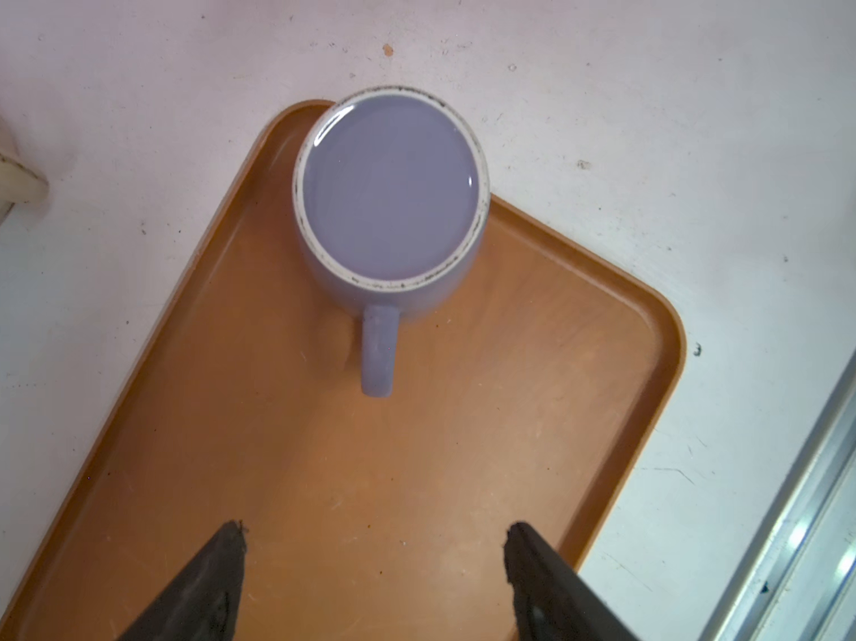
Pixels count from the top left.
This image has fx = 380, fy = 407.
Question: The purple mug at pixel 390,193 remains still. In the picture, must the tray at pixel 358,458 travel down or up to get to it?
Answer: up

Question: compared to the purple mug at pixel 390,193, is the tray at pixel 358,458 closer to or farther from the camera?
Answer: farther

